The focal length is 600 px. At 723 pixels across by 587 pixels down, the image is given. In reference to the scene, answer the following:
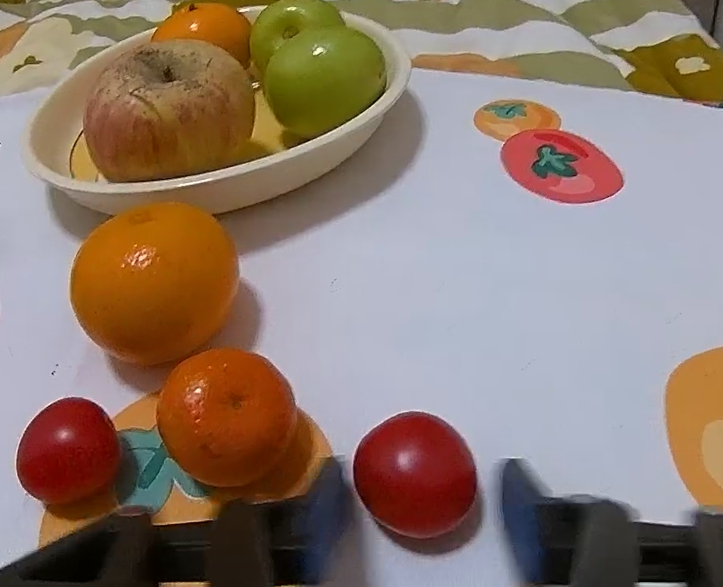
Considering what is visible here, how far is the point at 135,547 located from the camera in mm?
79

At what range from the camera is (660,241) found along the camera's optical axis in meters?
0.235

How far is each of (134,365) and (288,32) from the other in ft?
0.619

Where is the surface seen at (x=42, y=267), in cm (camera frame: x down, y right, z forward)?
(-1.4, -14.4, 24.2)

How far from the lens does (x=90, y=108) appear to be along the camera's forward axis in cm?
21.4

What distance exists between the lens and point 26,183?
0.293m

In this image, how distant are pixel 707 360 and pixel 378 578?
139 mm

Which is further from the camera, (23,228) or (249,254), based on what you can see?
(23,228)

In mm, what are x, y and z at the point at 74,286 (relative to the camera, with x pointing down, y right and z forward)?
(-4, -98, 187)

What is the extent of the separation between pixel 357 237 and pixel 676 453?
146mm

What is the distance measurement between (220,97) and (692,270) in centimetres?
20.3

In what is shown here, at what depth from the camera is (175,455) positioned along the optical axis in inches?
6.22

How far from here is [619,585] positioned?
6.4 cm

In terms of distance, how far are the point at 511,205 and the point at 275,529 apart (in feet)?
0.632

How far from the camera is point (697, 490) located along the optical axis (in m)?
0.156

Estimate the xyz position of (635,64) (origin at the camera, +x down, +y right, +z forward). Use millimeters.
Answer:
(-332, 377, 736)

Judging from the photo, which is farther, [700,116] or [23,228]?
[700,116]

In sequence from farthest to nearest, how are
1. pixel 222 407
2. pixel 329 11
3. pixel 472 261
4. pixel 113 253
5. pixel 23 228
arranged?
1. pixel 329 11
2. pixel 23 228
3. pixel 472 261
4. pixel 113 253
5. pixel 222 407

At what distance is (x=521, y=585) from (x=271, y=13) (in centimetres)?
29.0

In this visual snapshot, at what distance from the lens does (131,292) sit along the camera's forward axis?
17.5 centimetres

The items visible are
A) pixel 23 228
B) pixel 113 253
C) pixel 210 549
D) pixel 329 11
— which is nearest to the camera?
pixel 210 549

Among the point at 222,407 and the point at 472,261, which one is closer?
the point at 222,407

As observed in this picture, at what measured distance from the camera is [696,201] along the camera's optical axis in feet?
0.829
